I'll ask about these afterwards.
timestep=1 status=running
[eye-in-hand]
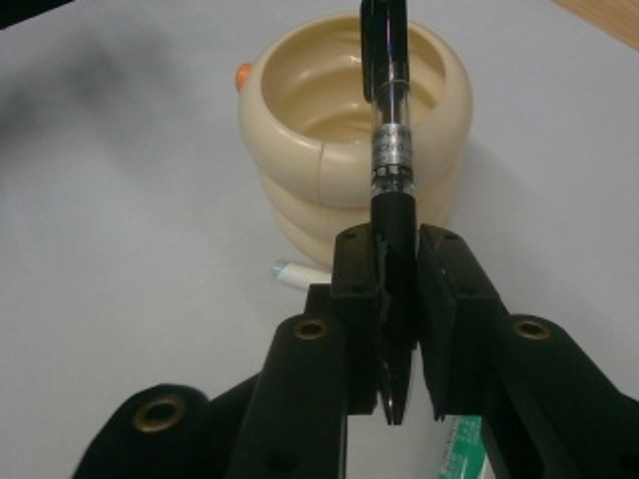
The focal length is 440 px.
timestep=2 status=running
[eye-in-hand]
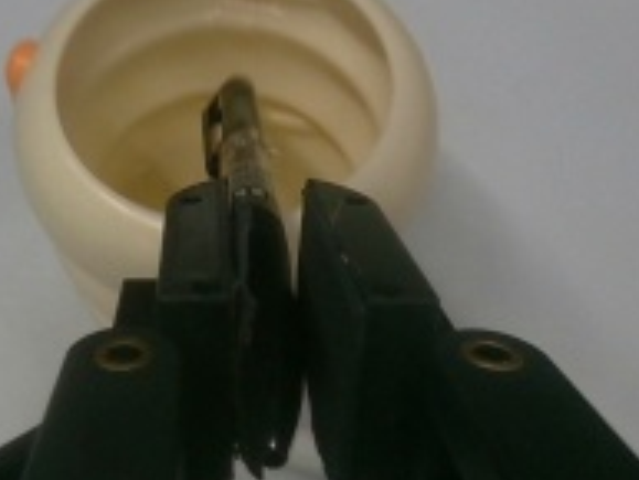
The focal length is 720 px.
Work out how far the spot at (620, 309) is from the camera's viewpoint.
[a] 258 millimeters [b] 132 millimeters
[a]
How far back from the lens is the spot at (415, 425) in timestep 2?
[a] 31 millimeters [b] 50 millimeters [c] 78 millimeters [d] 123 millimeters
[c]
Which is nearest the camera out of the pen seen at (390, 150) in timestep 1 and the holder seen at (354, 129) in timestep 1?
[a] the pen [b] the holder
[a]
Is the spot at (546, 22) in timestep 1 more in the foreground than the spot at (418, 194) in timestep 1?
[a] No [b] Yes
[a]
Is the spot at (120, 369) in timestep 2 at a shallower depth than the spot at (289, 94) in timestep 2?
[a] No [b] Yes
[b]
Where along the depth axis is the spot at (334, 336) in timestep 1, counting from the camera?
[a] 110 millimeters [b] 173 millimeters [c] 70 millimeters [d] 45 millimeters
[c]
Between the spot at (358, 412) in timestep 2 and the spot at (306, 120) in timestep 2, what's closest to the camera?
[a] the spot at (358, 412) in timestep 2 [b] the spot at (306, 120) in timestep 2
[a]
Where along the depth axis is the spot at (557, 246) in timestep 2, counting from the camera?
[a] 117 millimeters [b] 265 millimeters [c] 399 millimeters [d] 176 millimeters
[b]
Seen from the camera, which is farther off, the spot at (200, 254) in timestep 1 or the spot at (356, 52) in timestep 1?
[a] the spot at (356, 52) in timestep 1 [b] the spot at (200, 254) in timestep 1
[b]
